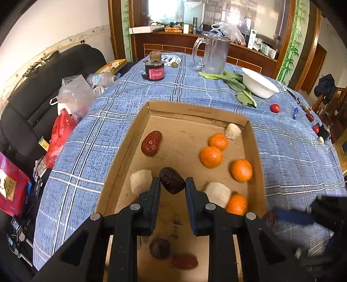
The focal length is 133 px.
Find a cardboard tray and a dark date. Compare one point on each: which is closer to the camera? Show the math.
Cardboard tray: pixel (191, 110), depth ≈ 24.5 cm
Dark date: pixel (172, 180), depth ≈ 11.5 cm
Comparison: 11.5 < 24.5
Closer: dark date
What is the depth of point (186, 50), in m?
0.809
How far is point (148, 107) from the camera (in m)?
0.250
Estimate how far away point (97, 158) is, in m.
0.206
